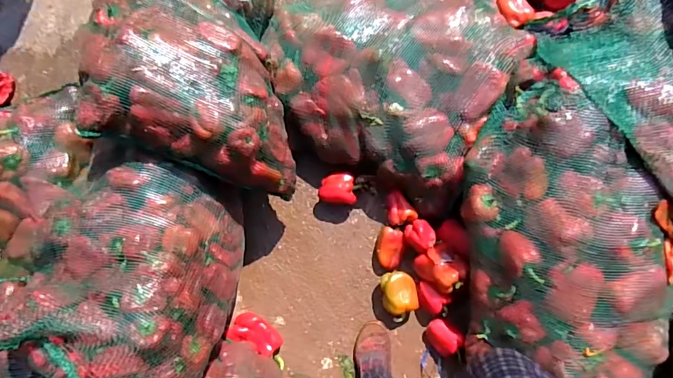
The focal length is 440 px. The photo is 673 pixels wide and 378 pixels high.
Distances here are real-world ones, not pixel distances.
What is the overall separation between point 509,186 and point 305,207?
520mm

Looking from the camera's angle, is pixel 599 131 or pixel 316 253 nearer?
pixel 599 131

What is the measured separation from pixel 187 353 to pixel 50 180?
576mm

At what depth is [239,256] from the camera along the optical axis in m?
1.067

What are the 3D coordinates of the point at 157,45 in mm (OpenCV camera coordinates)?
(-360, -289, 868)

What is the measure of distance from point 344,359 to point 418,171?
0.533 meters

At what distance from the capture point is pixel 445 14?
1042 mm

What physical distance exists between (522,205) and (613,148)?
0.190m

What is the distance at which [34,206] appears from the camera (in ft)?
3.354

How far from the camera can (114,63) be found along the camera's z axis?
0.844m

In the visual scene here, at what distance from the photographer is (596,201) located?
881 millimetres

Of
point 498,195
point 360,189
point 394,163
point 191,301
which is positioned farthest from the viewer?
point 360,189

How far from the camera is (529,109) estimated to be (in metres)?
0.942

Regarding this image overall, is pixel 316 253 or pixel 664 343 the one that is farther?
pixel 316 253

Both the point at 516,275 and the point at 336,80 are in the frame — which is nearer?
the point at 516,275

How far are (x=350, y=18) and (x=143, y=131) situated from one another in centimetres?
54.7

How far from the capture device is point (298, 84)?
107.2 centimetres

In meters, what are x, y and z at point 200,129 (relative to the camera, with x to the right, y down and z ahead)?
(-0.270, -0.117, 0.859)

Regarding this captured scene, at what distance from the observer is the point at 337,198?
1143mm

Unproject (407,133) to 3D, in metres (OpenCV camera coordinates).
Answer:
(0.159, -0.124, 1.017)

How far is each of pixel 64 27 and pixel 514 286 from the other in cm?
143.9

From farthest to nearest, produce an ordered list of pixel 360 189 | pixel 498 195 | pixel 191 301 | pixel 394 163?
pixel 360 189 → pixel 394 163 → pixel 498 195 → pixel 191 301

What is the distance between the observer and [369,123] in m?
1.055
